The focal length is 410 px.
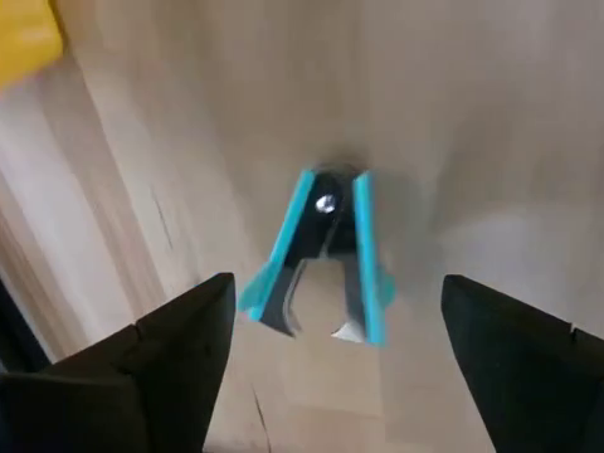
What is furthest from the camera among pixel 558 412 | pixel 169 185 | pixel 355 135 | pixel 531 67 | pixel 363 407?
pixel 363 407

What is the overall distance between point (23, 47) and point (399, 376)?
16.6 centimetres

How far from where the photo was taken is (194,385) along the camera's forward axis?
7.8cm

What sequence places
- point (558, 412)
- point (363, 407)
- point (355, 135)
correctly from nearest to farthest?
point (558, 412)
point (355, 135)
point (363, 407)

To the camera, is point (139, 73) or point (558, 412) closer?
point (558, 412)

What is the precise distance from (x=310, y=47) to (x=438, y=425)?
0.148 metres

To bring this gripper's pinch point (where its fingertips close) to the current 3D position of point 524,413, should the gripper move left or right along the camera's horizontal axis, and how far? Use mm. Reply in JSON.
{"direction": "right", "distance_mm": 29}

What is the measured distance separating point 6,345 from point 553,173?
24.4 centimetres

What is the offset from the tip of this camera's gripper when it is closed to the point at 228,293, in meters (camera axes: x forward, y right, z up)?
(-0.012, -0.029, 0.005)

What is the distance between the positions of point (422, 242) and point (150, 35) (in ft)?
0.331

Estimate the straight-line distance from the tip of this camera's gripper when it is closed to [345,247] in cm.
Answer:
1.7

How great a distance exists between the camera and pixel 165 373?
0.215ft

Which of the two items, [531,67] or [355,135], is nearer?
[531,67]

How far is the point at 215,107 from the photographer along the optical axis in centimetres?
12.3

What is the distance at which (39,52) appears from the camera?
0.406ft

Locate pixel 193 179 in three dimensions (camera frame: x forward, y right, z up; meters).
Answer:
(0.138, -0.037, 0.016)

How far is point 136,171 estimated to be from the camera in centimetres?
14.4

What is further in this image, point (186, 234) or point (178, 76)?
point (186, 234)

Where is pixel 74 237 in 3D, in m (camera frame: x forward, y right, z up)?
(0.170, -0.094, -0.004)

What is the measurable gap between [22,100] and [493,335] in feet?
0.539

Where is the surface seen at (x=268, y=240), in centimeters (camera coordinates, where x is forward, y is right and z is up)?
(14.2, -1.1, -0.5)

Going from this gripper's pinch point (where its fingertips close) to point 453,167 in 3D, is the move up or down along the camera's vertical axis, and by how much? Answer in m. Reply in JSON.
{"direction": "up", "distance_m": 0.037}

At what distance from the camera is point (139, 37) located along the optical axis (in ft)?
0.393

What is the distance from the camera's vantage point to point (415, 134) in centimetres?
11.0

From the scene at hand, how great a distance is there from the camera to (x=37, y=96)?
141mm

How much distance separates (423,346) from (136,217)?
0.116m

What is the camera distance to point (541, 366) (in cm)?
6.8
